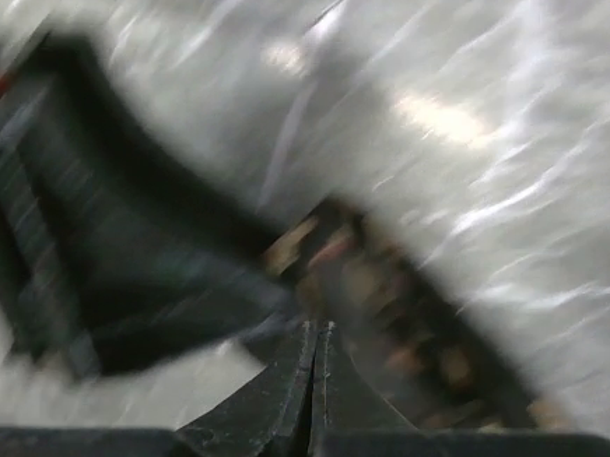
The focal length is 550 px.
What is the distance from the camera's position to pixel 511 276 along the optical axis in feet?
0.73

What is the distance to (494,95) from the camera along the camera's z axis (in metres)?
0.22

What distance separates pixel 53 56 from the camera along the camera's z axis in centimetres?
18.7

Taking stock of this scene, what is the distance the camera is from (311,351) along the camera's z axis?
0.12 m

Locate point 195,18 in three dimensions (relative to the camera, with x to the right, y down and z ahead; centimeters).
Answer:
(-5.3, -10.2, 27.8)

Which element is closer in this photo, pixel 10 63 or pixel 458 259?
pixel 10 63

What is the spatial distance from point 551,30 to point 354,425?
19.1cm

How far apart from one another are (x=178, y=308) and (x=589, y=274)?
158 millimetres

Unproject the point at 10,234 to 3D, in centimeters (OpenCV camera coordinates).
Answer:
(-8.7, 0.2, 16.7)

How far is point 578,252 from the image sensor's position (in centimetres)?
21.0

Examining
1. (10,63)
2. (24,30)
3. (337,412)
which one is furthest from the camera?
(24,30)

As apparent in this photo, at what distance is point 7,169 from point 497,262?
17.8cm

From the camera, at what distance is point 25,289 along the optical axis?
17.6 cm

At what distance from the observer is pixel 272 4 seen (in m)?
0.26

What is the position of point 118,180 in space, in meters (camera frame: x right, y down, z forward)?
(-0.057, -0.014, 0.174)

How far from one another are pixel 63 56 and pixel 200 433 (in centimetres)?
15.8

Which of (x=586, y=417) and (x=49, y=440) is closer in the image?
(x=49, y=440)

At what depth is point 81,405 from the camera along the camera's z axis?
33.3 cm

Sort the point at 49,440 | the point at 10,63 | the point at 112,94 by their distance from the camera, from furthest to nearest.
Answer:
1. the point at 112,94
2. the point at 10,63
3. the point at 49,440

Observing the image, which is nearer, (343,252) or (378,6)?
(343,252)

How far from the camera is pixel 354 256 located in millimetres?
210

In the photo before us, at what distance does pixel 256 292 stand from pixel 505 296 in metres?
0.10

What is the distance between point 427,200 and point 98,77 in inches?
5.33
